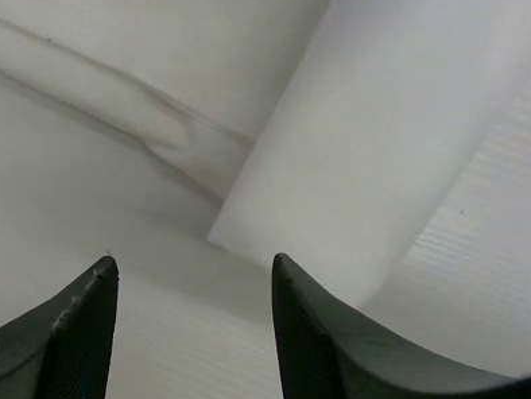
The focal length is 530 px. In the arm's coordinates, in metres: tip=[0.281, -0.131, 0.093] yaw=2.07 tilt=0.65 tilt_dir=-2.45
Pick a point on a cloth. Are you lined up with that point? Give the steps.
Cloth: pixel (157, 2)
Going straight down, the gripper lands at: (221, 196)
Gap right in the image ≈ -0.026 m
Gap up in the image ≈ 0.081 m
Image right, in the arm's axes = (cos(yaw), sin(yaw)) = (cos(2.07), sin(2.07)) = (-0.479, 0.878)
Image up, in the arm's axes = (-sin(yaw), cos(yaw)) = (-0.878, -0.479)
Move = gap right × image right + gap up × image up = -0.026 × (-0.479, 0.878) + 0.081 × (-0.878, -0.479) = (-0.059, -0.062) m
New position = tip + move = (0.281, -0.131) + (-0.059, -0.062) = (0.222, -0.193) m
Length of the move = √((-0.059)² + (-0.062)²) = 0.086 m
Lined up (within 0.02 m)? 0.086 ≥ 0.02, so no
